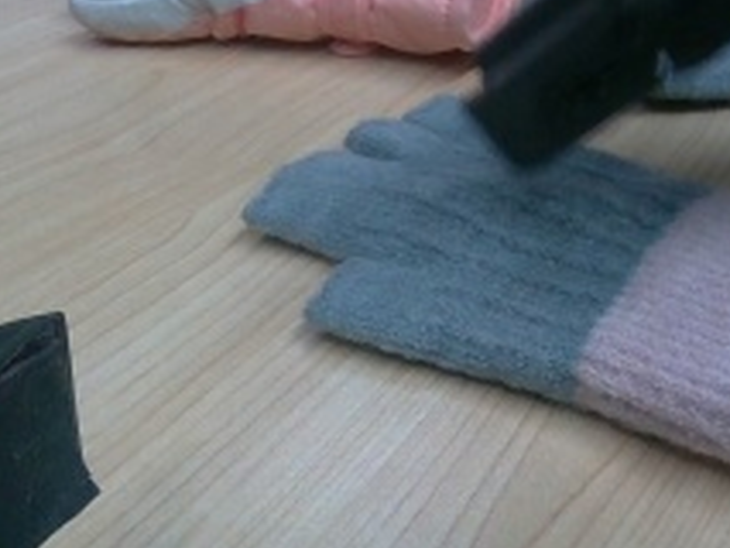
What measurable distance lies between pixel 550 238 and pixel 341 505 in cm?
8.6

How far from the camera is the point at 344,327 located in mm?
175

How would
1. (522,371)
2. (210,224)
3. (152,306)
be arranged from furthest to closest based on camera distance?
(210,224)
(152,306)
(522,371)

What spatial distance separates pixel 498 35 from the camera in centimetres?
20.2

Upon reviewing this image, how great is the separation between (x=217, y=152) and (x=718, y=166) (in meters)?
0.16

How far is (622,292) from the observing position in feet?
0.55

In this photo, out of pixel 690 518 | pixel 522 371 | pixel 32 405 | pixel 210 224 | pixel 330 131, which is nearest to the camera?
pixel 32 405

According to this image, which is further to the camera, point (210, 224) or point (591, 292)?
point (210, 224)

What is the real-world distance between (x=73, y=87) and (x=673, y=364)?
0.26 meters

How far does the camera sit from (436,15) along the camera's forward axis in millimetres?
279

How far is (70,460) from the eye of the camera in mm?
91

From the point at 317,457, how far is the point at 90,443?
0.164 ft

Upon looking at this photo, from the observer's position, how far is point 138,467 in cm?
15.4

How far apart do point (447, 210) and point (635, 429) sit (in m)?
0.07

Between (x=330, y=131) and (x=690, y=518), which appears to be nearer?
(x=690, y=518)

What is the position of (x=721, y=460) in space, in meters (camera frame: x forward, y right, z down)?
(0.149, 0.072, 0.038)

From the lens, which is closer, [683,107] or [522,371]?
[522,371]

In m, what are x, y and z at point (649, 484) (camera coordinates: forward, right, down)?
(0.145, 0.056, 0.042)

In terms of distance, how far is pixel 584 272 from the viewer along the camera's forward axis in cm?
17.6

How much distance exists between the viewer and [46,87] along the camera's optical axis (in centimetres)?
30.8

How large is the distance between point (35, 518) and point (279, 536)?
0.210 ft

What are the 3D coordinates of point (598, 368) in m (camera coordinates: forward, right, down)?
(0.153, 0.048, 0.020)

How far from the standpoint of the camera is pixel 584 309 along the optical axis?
16.6cm
